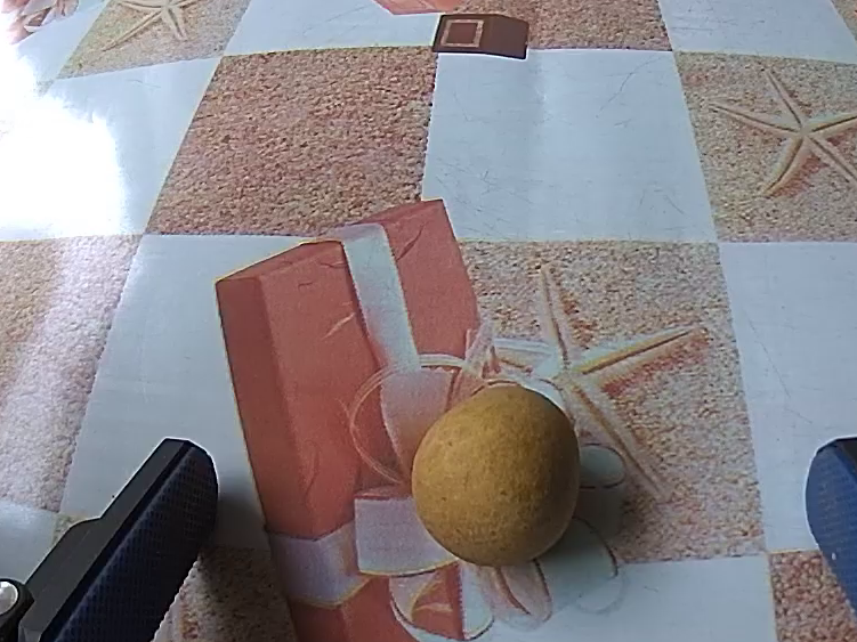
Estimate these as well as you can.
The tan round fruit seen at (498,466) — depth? The depth is 0.093 m.
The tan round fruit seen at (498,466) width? I'd say 0.024 m.
